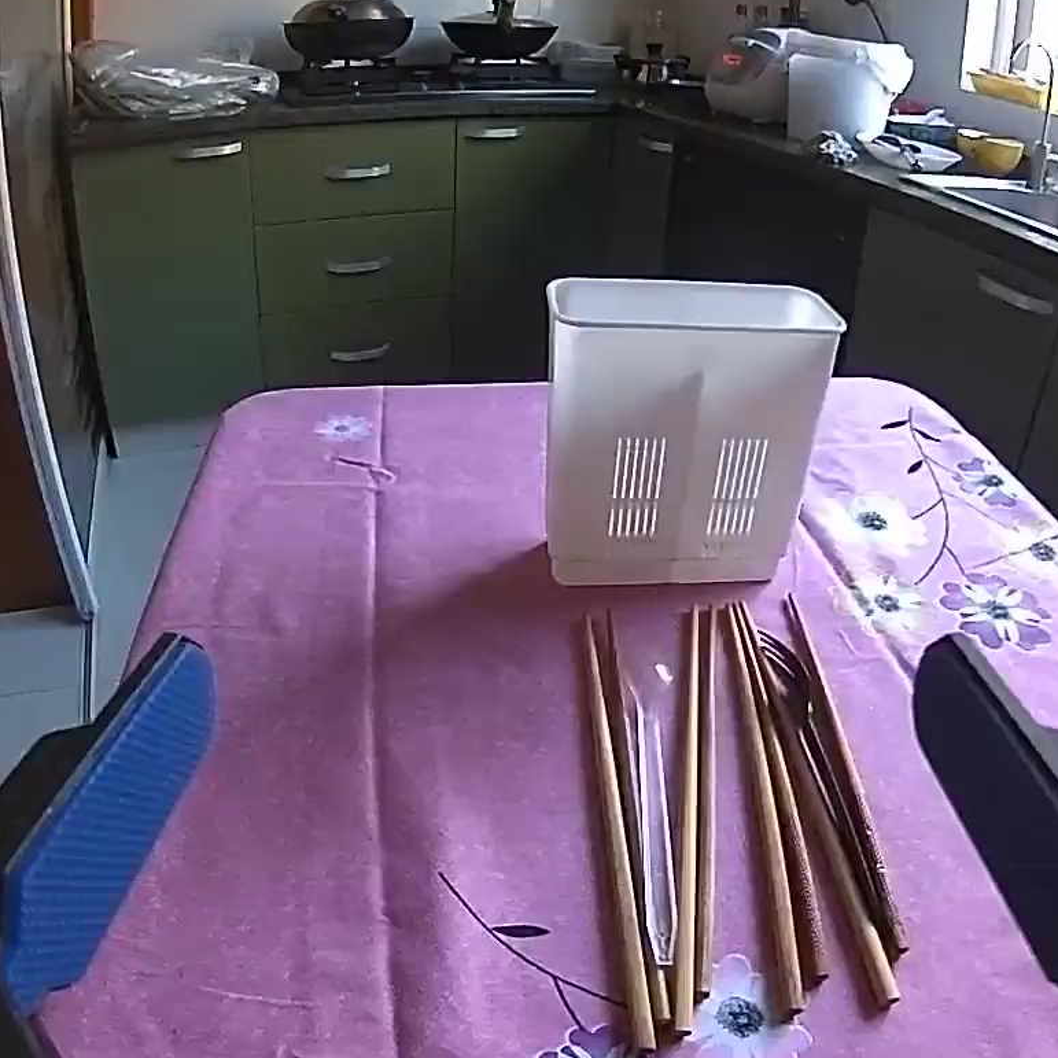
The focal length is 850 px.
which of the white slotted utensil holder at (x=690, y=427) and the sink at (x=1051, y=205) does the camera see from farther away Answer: The sink.
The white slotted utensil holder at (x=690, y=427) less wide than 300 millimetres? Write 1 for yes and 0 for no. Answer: 1
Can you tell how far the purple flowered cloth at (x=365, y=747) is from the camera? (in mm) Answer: 351 millimetres.
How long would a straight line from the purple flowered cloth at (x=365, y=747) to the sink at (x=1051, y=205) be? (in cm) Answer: 148.1 centimetres.
